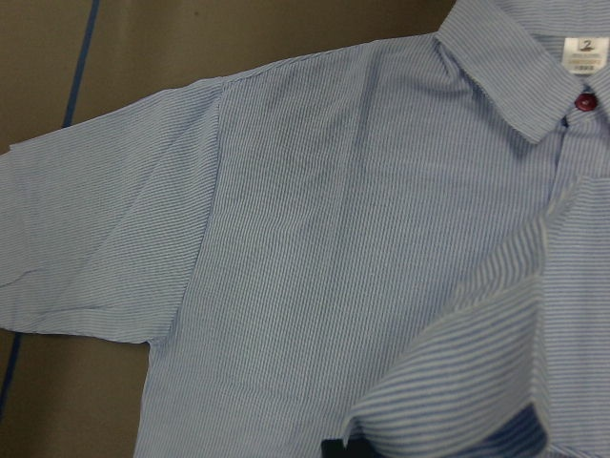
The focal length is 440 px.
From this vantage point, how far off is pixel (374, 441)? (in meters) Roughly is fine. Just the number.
0.16
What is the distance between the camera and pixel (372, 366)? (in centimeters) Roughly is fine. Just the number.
30
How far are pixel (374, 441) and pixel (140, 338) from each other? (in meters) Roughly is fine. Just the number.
0.26
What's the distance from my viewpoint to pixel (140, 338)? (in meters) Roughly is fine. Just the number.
0.36
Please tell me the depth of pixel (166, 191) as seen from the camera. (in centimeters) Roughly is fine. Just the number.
38
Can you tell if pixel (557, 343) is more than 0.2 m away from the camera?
Yes
